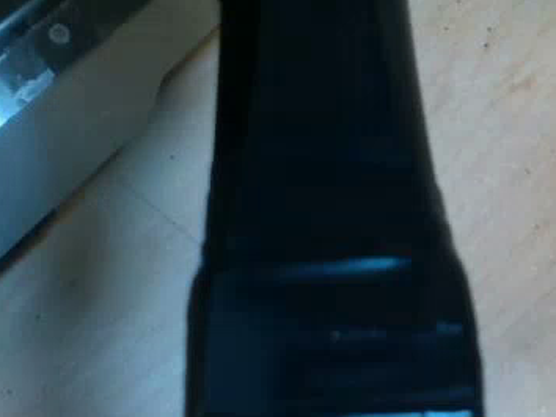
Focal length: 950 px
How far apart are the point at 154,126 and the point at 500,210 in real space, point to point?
0.103 m
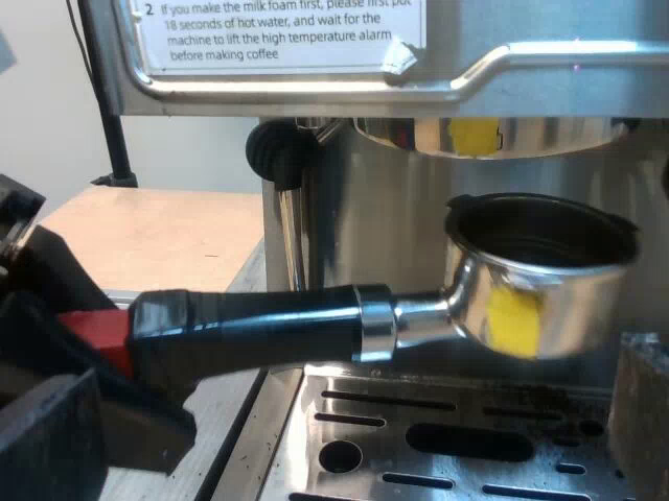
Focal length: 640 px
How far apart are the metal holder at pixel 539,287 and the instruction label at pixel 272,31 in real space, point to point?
0.104 m
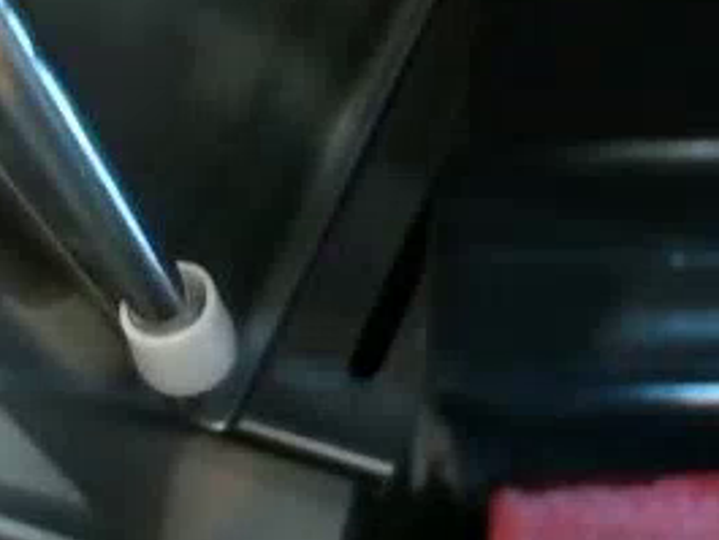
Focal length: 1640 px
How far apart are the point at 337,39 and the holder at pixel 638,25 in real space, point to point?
0.169 m
